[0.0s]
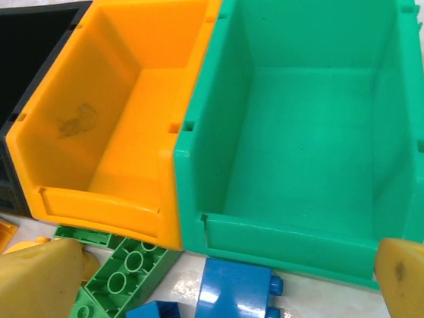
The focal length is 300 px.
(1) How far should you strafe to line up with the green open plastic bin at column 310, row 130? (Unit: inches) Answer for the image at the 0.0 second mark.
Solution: 2.5 to the right
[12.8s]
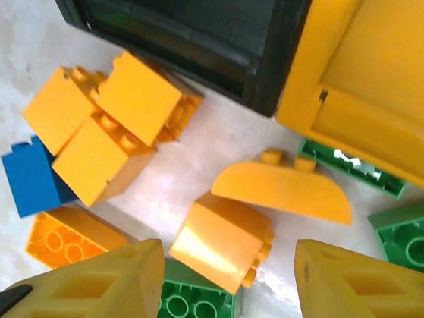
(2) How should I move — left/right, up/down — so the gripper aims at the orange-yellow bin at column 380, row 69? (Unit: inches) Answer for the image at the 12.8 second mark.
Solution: 2.9 to the right / 1.6 up
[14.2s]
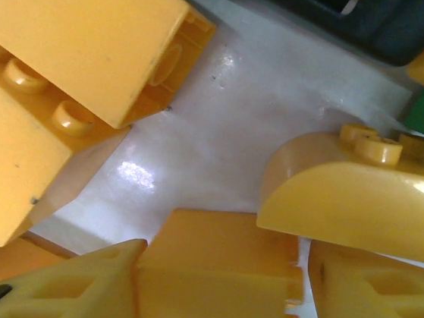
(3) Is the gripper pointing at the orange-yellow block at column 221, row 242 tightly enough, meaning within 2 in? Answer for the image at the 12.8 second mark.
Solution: yes
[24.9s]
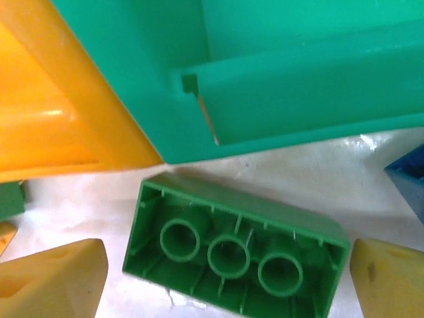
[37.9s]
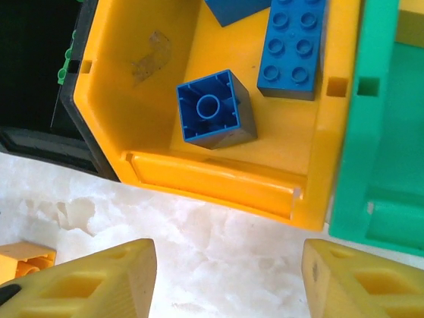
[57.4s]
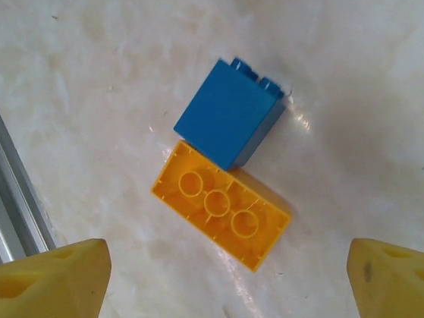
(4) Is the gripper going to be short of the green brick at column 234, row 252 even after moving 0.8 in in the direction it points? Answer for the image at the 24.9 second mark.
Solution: no
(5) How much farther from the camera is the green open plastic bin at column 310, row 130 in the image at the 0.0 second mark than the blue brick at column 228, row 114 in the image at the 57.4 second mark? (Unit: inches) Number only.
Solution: 4.0
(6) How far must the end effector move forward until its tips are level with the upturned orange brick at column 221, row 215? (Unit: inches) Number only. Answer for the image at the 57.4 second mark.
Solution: 1.7
